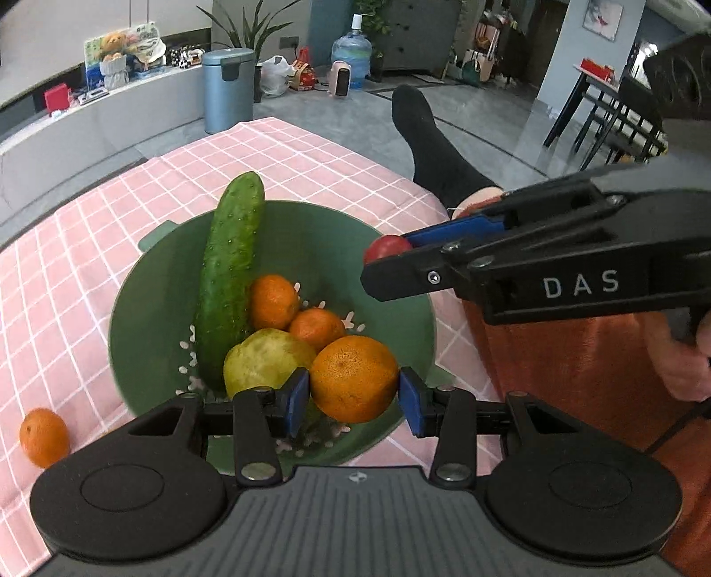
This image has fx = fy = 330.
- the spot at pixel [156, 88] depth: 1106mm
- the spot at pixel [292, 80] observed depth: 1762mm
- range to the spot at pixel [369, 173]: 437mm
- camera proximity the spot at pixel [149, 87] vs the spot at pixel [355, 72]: the spot at pixel [149, 87]
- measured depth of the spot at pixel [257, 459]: 67mm
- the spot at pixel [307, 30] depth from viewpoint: 1756mm
